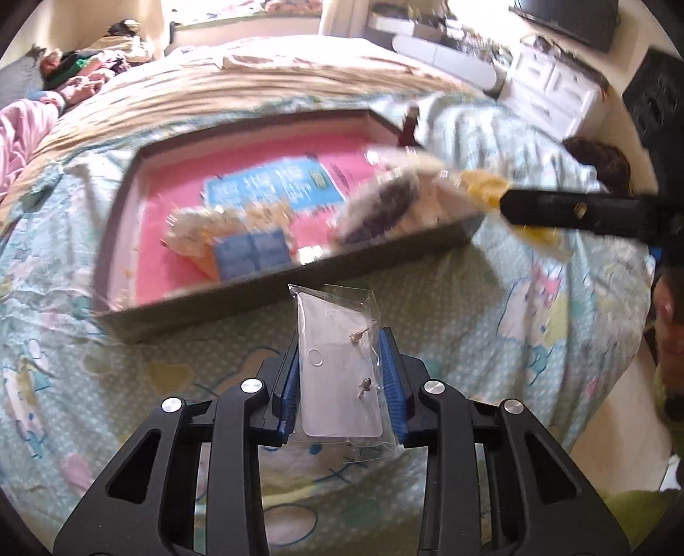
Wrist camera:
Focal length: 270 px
Distance from the spot at pixel column 490, row 80 to the spot at pixel column 133, row 337 (inches)? 73
Does the spot at pixel column 490, row 80 lie farther from the camera than the spot at pixel column 133, row 337? yes
Quick check: how far is the spot at pixel column 150, row 293 from the spot at pixel column 523, row 344 (inches)? 11
Range to the spot at pixel column 523, row 344 (inches)? 6
From where this photo was taken, how far away is the spot at pixel column 150, row 293 (inches)? 6
Tell me the distance from the viewpoint to the spot at pixel column 410, row 147. I need it in inches. 9
